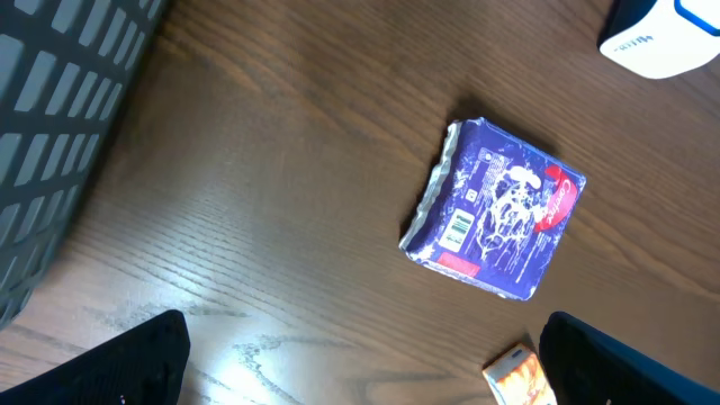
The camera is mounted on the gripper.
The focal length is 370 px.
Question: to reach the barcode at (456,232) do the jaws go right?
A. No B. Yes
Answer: B

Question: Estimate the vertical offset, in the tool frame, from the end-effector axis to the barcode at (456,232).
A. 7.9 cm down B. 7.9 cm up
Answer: A

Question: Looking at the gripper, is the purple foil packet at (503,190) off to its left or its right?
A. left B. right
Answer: B

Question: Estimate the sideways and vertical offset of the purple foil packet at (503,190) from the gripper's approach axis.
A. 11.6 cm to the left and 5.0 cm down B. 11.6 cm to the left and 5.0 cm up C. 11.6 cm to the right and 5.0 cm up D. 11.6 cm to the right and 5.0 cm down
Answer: D

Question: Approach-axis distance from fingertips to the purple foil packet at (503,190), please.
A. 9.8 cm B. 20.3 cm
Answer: B

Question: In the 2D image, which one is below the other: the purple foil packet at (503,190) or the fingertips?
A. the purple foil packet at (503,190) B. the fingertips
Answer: B

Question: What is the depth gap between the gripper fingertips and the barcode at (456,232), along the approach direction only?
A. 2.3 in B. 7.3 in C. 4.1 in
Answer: B

